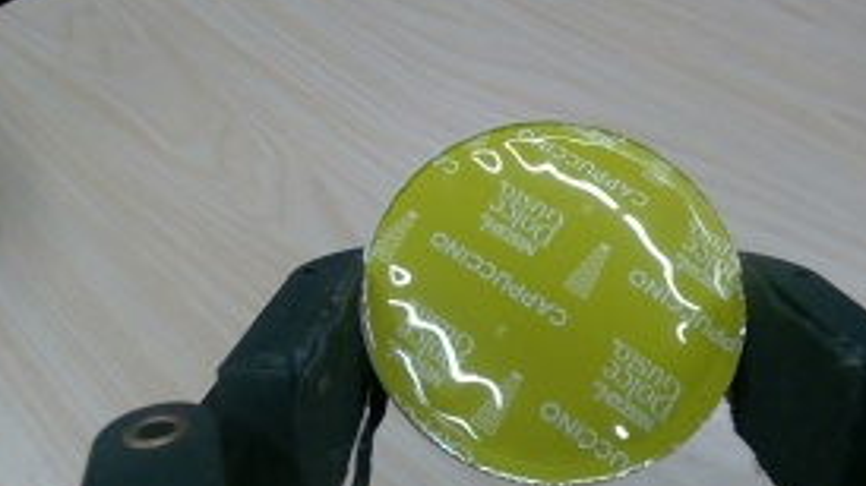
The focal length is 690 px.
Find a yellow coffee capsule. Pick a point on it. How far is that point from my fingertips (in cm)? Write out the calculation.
Where the fingertips would meet: at (543, 295), depth ≈ 11.2 cm
Yellow coffee capsule: at (557, 301), depth ≈ 8.8 cm
Forward = object depth − fingertip depth = 8.8 − 11.2 = -2.4 cm
Right of the fingertips ≈ 0.0 cm
Down from the fingertips ≈ -0.1 cm
Distance = √(forward² + right² + down²) = √((-2.4)² + 0.0² + (-0.1)²) = 2.4 cm
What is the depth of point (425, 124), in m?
0.305
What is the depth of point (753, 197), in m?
0.273
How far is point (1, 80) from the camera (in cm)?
34.0
